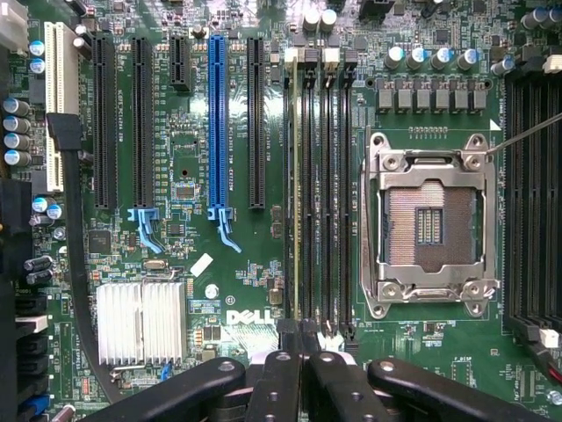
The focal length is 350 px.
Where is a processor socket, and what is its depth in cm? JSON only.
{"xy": [428, 201], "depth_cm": 19.0}
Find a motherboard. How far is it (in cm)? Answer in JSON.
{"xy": [287, 162], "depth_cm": 18.9}
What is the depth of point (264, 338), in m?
0.192
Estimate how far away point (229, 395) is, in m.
0.090
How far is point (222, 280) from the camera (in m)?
0.191
